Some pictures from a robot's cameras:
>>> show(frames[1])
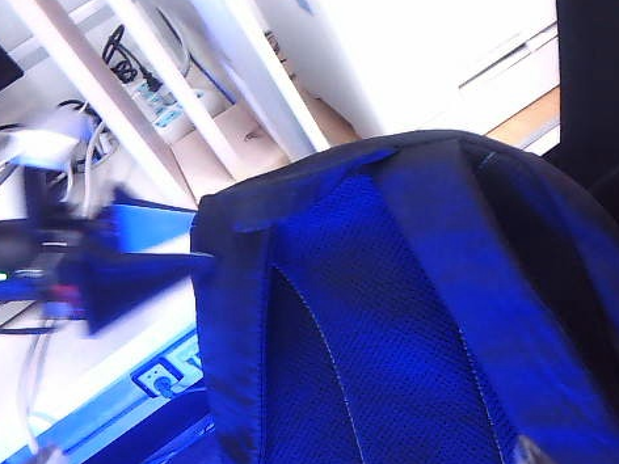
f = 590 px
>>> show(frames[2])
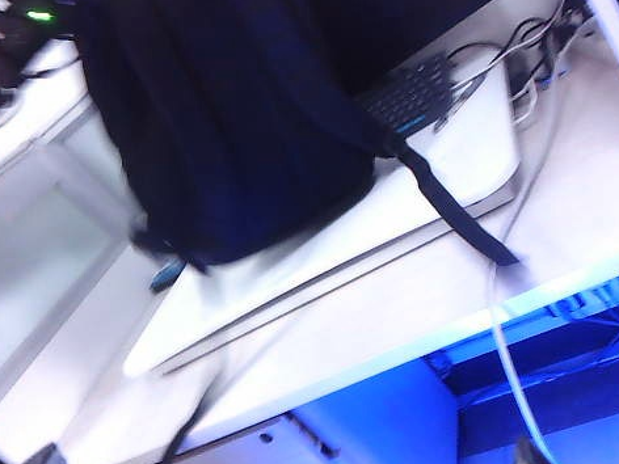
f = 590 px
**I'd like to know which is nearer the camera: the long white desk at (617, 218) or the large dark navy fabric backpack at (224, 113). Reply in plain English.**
Comparing how far the long white desk at (617, 218) and the large dark navy fabric backpack at (224, 113) are from the camera, the nearer is the long white desk.

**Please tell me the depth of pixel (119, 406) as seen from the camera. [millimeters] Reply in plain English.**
From the lens, pixel (119, 406) is about 1078 mm away.

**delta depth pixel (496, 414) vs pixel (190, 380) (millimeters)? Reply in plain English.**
Pixel (496, 414) sits deeper in the scene than pixel (190, 380), by 527 mm.

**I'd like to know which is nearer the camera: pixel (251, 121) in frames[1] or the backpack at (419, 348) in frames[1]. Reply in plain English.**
The nearer to the camera, of pixel (251, 121) in frames[1] and the backpack at (419, 348) in frames[1], is the backpack at (419, 348) in frames[1].

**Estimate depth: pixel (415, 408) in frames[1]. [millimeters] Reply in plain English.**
The z-distance from the camera to pixel (415, 408) in frames[1] is 422 mm.

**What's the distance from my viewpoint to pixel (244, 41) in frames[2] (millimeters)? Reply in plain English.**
Judging by eye, pixel (244, 41) in frames[2] is 724 mm from the camera.

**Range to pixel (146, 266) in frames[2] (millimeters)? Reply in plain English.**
Pixel (146, 266) in frames[2] has a depth from the camera of 1497 mm.

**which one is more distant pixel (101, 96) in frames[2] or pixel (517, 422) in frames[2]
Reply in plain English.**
Of pixel (101, 96) in frames[2] and pixel (517, 422) in frames[2], the more distant from the viewpoint is pixel (517, 422) in frames[2].

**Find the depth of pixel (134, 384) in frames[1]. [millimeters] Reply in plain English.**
From the lens, pixel (134, 384) in frames[1] is about 1421 mm away.

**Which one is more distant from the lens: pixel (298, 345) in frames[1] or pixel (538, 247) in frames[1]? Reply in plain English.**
Of the two, pixel (298, 345) in frames[1] and pixel (538, 247) in frames[1], the farther is pixel (298, 345) in frames[1].

